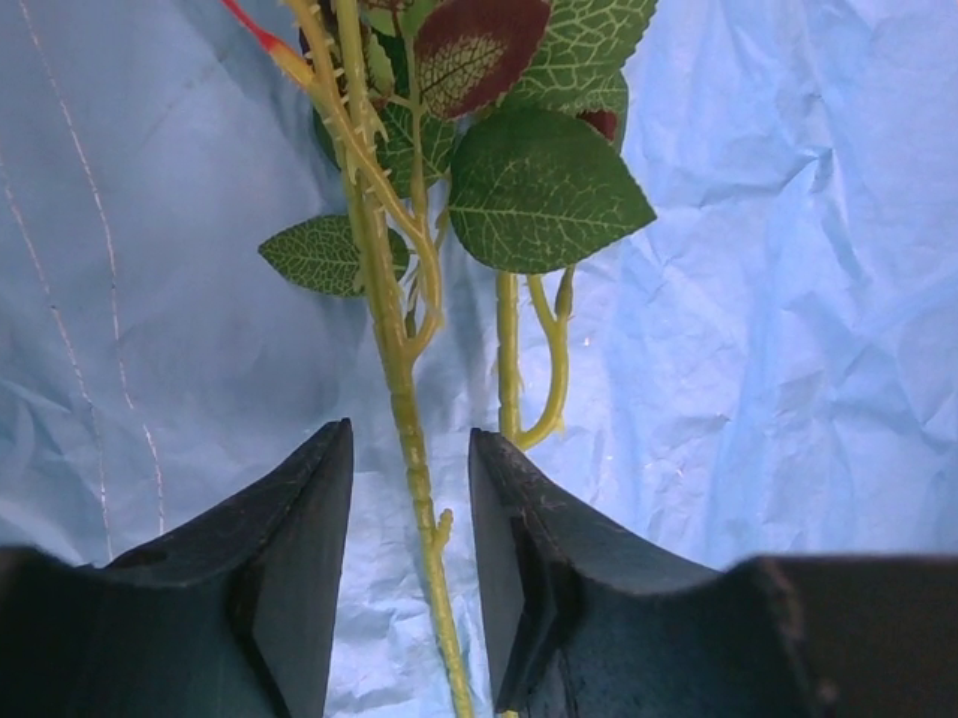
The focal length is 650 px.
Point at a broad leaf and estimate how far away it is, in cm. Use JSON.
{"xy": [547, 201], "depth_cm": 11.5}
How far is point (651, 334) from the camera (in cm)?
19.1
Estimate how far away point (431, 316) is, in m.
0.143
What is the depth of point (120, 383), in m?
0.135
